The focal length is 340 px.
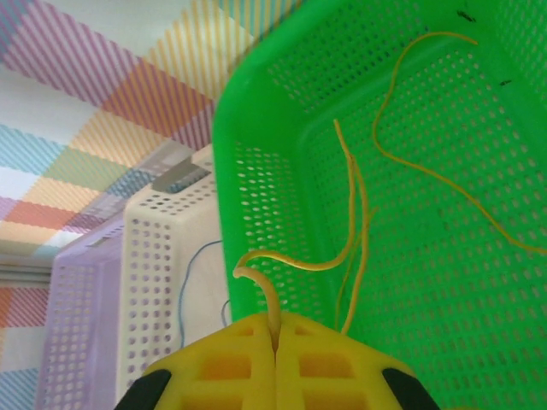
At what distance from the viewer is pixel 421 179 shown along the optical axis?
277 millimetres

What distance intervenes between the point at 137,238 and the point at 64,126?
6.21 inches

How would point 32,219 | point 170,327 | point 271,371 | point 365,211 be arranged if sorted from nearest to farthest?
1. point 271,371
2. point 365,211
3. point 170,327
4. point 32,219

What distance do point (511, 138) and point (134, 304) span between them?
1.357 ft

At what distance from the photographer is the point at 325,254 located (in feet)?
1.049

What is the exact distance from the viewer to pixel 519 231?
22.6cm

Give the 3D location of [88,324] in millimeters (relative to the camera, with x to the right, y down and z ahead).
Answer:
(-319, 208, 587)

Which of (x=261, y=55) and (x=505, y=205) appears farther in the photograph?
(x=261, y=55)

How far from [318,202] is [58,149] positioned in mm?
328

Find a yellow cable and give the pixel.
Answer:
(353, 196)

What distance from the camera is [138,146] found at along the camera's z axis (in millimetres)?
433

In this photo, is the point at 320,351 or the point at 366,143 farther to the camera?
the point at 366,143

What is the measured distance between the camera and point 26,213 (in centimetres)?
54.4

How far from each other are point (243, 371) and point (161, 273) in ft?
1.327

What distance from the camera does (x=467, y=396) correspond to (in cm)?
22.6

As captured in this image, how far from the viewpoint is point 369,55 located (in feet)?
1.001

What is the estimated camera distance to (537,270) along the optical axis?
216mm

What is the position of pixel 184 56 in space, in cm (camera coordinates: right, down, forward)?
(-8.2, -14.3, 32.0)
